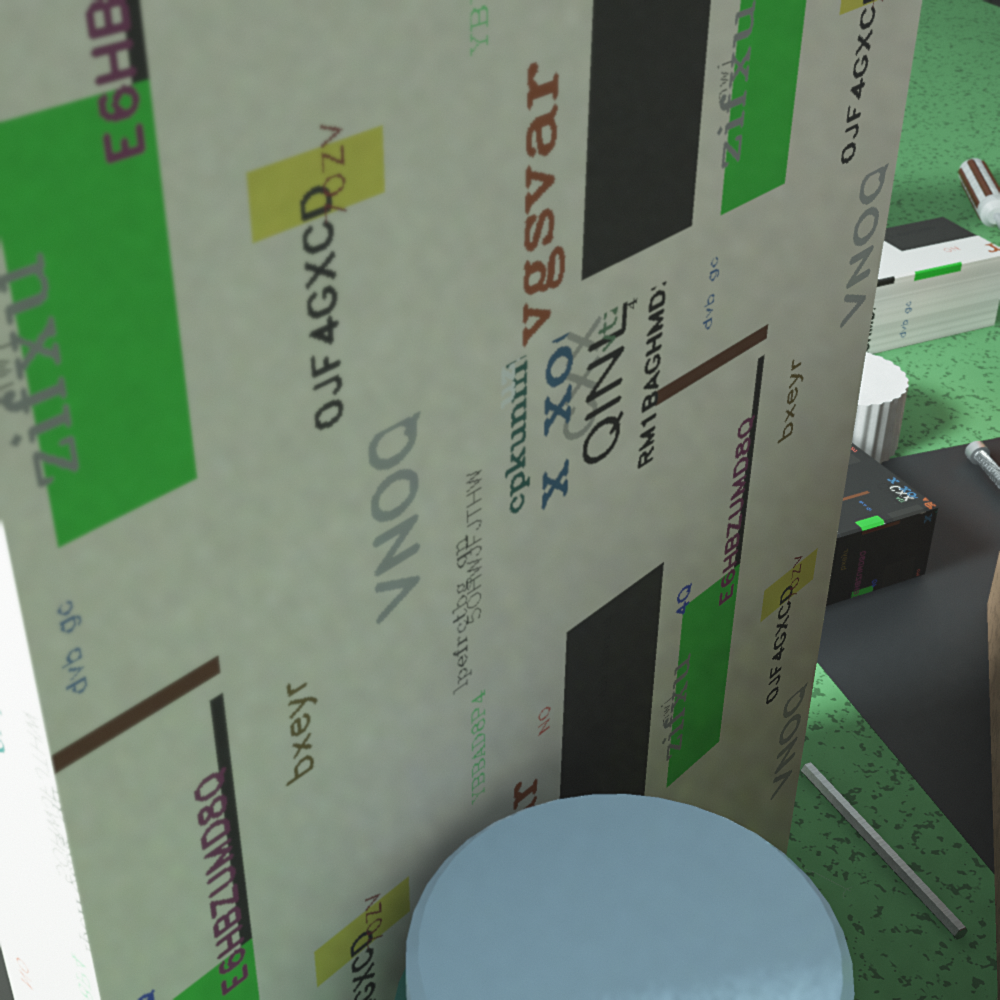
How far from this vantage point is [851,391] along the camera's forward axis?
0.318 m

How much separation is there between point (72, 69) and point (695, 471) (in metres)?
0.156

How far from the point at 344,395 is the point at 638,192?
0.063 m

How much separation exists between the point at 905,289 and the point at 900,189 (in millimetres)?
191

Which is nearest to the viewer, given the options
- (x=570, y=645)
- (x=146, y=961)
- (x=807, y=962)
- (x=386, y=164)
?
(x=386, y=164)

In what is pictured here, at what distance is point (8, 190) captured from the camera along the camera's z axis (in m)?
0.147

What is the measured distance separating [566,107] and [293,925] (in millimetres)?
129

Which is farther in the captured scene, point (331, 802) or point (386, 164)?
point (331, 802)

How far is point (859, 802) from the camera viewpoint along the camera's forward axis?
41.6 centimetres

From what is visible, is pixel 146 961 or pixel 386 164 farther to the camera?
pixel 146 961

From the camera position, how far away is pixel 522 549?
0.797 ft

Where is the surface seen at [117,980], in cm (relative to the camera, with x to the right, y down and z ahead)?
(-5.2, 6.5, 20.6)

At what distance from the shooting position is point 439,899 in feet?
0.795

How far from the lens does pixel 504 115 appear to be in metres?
0.200

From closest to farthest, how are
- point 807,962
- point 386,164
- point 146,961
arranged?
point 386,164, point 146,961, point 807,962

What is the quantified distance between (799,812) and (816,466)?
0.133 m

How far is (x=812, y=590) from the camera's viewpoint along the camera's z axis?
13.51 inches

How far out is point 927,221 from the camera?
67.0cm

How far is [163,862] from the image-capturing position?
0.204 metres

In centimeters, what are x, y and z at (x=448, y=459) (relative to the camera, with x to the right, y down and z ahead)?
(-0.7, -0.6, 21.9)

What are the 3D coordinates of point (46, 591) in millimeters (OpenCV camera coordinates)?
(-51, 10, 170)

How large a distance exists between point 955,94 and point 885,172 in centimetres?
69.5

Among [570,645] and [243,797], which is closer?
[243,797]
